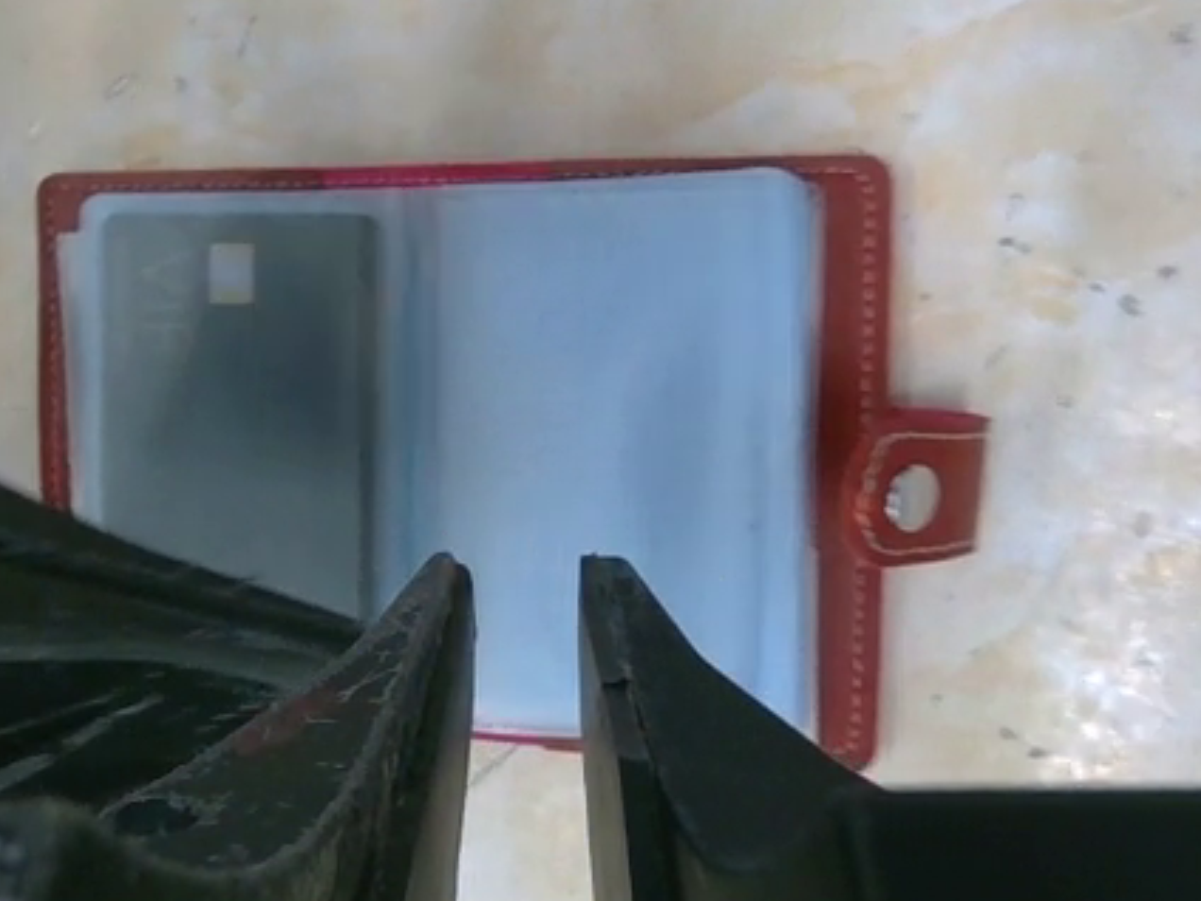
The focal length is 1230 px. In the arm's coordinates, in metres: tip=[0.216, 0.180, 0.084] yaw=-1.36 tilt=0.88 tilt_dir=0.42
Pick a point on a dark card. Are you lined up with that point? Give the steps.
Dark card: at (236, 389)
Going straight down, the gripper lands at: (622, 525)
Offset right in the image ≈ -0.071 m
Offset up in the image ≈ 0.023 m
Image right, in the arm's axes = (cos(yaw), sin(yaw)) = (cos(-1.36), sin(-1.36)) = (0.209, -0.978)
Image up, in the arm's axes = (-sin(yaw), cos(yaw)) = (0.978, 0.209)
Move = offset right × image right + offset up × image up = -0.071 × (0.209, -0.978) + 0.023 × (0.978, 0.209) = (0.008, 0.074) m
New position = tip + move = (0.216, 0.180) + (0.008, 0.074) = (0.224, 0.254) m
Distance to move = √(0.008² + 0.074²) = 0.074 m
Lined up (within 0.02 m)? 0.074 ≥ 0.02, so no
